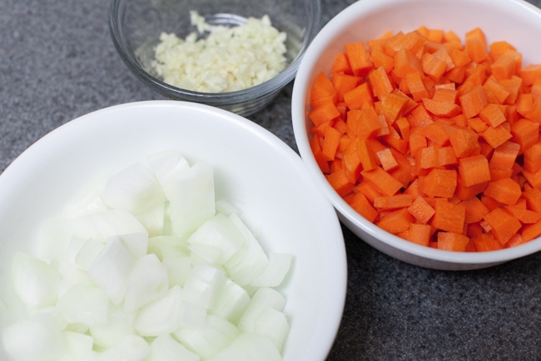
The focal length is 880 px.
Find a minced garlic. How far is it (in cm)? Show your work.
Position in the image: (220, 55)
Opposite edges: (152, 63), (285, 48)
Size in the image = √((285 - 152)² + (63 - 48)²) = 134 px
Physical size ≈ 6.1 cm
Distance = focal length · physical size / size in the image = 880 · 6.1 / 134 = 40.1 cm
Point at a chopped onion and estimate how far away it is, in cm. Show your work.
Position in the image: (192, 199)
Opposite edges: (181, 235), (204, 161)
Size in the image = √((204 - 181)² + (235 - 161)²) = 77 px
Physical size ≈ 2.9 cm
Distance = focal length · physical size / size in the image = 880 · 2.9 / 77 = 33.1 cm
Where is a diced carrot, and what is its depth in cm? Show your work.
Position in the image: (382, 181)
Opposite edges: (363, 170), (398, 190)
Size in the image = √((398 - 363)² + (190 - 170)²) = 40 px
Physical size ≈ 1.5 cm
Distance = focal length · physical size / size in the image = 880 · 1.5 / 40 = 33.0 cm
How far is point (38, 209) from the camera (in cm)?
33.2
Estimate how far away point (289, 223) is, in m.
0.340
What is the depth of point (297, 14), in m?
0.416
